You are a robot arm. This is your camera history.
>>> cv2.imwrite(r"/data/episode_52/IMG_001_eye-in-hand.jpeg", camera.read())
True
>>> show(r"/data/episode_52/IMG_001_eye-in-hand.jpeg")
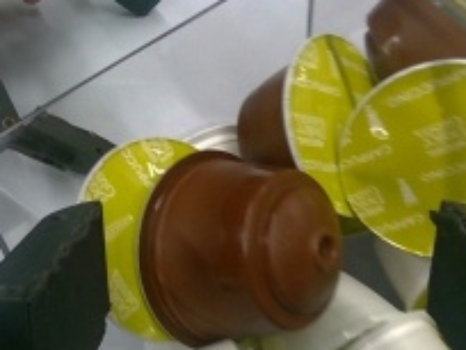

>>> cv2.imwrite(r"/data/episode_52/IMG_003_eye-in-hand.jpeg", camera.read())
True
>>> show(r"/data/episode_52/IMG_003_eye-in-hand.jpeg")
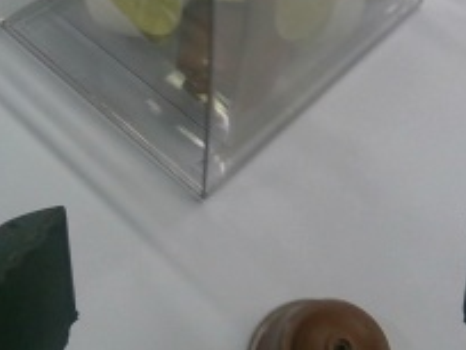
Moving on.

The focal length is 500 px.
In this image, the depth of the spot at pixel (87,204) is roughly 21 centimeters.
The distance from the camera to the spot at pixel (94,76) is 25 centimeters.
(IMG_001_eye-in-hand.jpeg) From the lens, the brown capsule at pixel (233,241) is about 10 centimeters away.
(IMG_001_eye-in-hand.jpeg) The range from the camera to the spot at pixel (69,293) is 7 centimeters.
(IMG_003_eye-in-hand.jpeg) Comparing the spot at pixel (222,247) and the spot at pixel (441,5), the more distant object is the spot at pixel (441,5).
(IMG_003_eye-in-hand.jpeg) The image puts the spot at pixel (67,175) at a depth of 22 centimeters.
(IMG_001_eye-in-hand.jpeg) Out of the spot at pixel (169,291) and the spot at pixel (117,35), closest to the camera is the spot at pixel (169,291).
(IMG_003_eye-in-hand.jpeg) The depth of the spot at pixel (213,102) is 17 centimeters.
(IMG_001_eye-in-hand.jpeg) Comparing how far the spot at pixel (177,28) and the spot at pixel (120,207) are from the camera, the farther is the spot at pixel (177,28).
